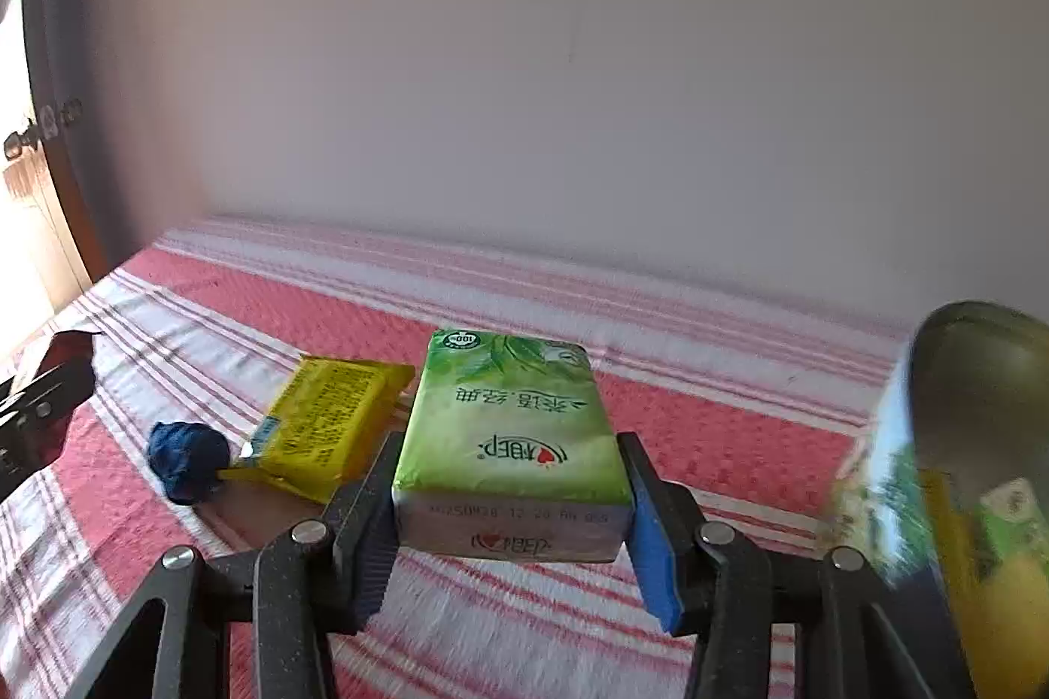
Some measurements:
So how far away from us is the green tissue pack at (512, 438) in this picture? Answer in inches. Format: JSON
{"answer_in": 4.0}

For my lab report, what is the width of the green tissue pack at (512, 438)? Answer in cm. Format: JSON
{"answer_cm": 4.9}

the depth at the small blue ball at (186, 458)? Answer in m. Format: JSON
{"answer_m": 0.155}

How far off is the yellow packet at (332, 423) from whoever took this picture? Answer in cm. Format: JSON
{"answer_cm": 18.0}

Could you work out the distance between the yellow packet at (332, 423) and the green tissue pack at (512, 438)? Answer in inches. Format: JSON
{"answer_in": 4.2}

